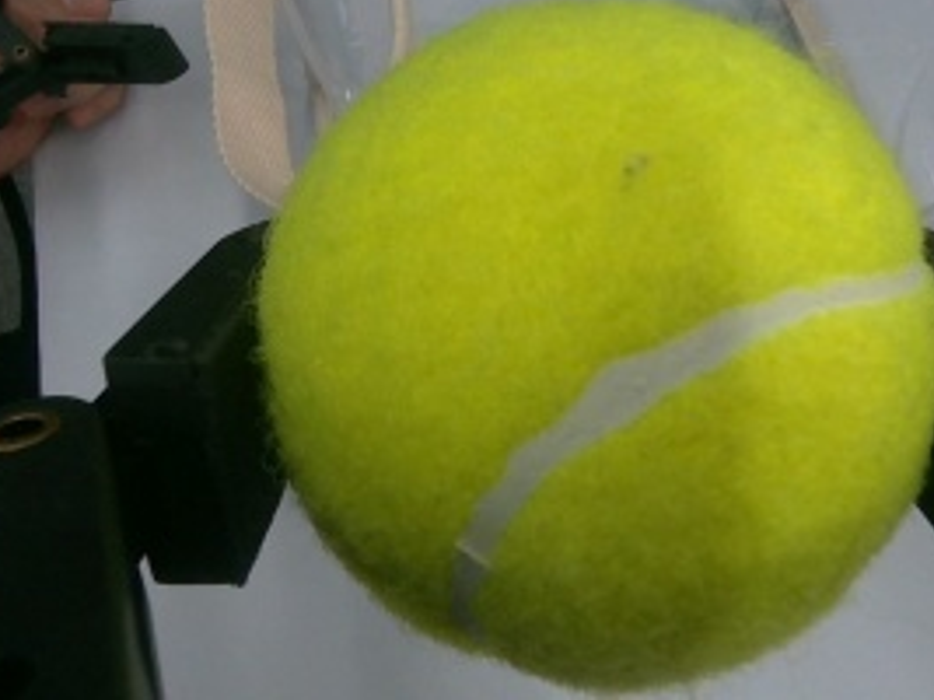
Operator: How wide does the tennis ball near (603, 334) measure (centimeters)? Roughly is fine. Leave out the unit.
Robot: 5
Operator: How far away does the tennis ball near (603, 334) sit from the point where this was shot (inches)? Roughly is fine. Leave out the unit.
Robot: 2
